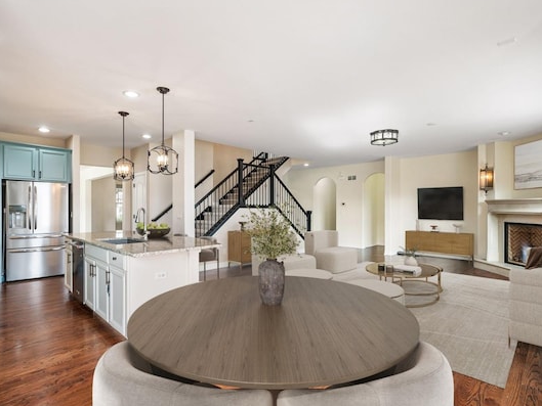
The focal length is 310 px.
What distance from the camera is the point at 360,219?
943 cm

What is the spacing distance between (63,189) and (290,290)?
5.55 metres

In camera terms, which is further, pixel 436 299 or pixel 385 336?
pixel 436 299

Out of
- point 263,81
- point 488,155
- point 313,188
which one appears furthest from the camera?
point 313,188

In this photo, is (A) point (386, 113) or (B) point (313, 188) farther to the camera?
(B) point (313, 188)

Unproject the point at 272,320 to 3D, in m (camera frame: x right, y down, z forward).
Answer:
(0.00, 0.47, 1.22)

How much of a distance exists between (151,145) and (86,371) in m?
4.94

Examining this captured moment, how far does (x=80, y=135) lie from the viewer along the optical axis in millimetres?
5644

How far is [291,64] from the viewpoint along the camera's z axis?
3007mm

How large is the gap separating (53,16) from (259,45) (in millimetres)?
1528

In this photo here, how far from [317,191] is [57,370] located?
9.35m

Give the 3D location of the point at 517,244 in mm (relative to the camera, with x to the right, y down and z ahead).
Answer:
(4876, 836, 6342)

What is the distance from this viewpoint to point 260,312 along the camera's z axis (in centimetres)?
132

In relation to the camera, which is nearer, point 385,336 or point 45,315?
point 385,336

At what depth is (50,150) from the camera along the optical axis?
5.46m

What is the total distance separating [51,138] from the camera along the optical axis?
587 centimetres

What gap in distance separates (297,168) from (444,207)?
4.60 meters

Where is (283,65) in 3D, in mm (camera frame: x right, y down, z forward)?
(113, -1320, 3026)

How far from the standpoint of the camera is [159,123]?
4950mm

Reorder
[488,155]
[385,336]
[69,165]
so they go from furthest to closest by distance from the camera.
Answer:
[488,155] → [69,165] → [385,336]

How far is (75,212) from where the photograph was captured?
5.61 m

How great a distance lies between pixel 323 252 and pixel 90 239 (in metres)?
3.65

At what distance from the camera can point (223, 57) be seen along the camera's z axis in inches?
112
